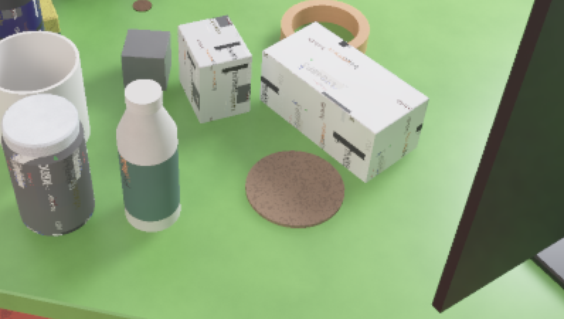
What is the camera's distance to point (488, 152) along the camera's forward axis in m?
0.435

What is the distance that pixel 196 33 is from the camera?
0.827m

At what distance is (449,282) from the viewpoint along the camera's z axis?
0.514 m

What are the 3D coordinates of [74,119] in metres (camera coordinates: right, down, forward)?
(-0.172, -0.033, 0.673)

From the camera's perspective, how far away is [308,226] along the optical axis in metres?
0.764

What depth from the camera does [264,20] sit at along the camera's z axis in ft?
3.188

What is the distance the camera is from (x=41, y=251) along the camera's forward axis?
727 mm

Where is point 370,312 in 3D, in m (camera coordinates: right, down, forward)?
(0.074, 0.128, 0.708)

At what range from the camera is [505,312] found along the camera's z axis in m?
0.718

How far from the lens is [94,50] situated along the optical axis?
0.918 m

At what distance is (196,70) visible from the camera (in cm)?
80.6
